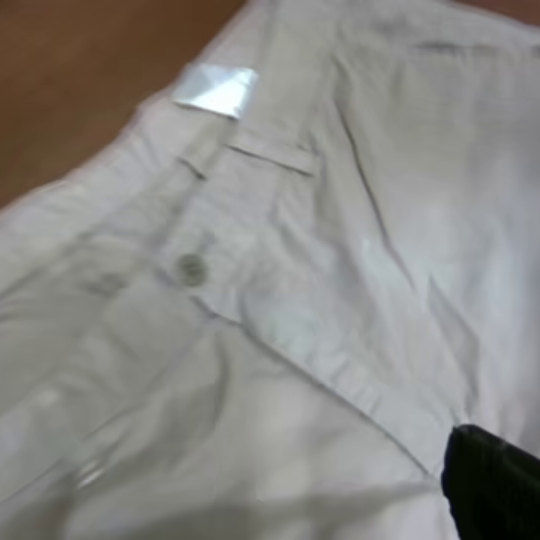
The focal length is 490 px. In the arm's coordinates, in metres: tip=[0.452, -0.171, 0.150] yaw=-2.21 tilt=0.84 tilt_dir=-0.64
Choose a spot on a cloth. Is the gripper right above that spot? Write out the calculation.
Cloth: pixel (429, 216)
Going straight down, the gripper lands at: (214, 457)
Error right in the image: about 0.122 m
Error up in the image: about 0.131 m
Image right, in the arm's axes = (cos(yaw), sin(yaw)) = (cos(-2.21), sin(-2.21)) = (-0.597, -0.803)
Image up, in the arm's axes = (-sin(yaw), cos(yaw)) = (0.803, -0.597)
Move = error right * image right + error up * image up = 0.122 * (-0.597, -0.803) + 0.131 * (0.803, -0.597) = (0.032, -0.176) m
Target = tip + move = (0.452, -0.171) + (0.032, -0.176) = (0.484, -0.347) m
Distance to move = sqrt(0.032^2 + (-0.176)^2) = 0.179 m
Lined up (within 0.02 m)? 0.179 >= 0.02, so no
